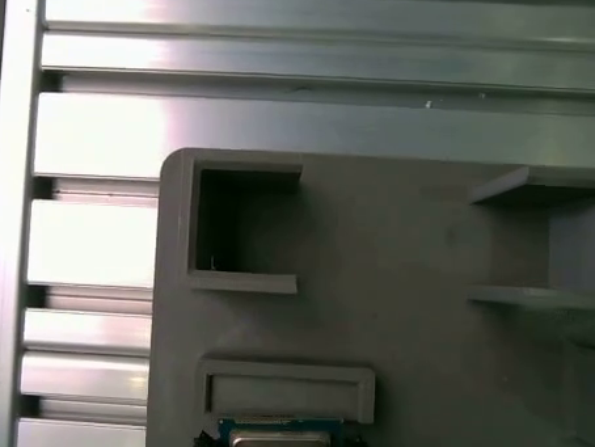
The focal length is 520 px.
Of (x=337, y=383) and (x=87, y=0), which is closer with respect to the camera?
(x=337, y=383)

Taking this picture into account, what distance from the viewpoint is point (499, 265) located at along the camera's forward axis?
18.3cm

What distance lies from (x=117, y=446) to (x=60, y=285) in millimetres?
62

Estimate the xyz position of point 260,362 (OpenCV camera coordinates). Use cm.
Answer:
(-1.2, 4.6, 16.7)

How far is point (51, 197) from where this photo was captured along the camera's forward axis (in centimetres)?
18.8

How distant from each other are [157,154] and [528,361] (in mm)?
149

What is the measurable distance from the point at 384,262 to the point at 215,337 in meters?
0.06

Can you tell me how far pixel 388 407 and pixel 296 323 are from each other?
4.2 centimetres

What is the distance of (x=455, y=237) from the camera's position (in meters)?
0.18

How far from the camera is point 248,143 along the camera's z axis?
18.9 centimetres

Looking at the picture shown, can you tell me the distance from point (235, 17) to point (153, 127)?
51 millimetres

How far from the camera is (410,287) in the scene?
181 millimetres

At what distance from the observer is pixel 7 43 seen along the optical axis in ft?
0.62

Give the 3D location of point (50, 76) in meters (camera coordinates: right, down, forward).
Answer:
(-0.093, -0.055, 0.190)

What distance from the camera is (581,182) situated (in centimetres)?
15.0

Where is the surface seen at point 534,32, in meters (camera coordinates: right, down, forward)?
(0.086, -0.069, 0.200)

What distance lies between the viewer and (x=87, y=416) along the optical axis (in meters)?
0.18

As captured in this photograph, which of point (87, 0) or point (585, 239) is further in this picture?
point (87, 0)

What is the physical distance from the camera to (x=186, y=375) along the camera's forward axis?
17.2 cm

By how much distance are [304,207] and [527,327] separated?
3.40 inches

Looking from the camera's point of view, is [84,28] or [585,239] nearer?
[585,239]
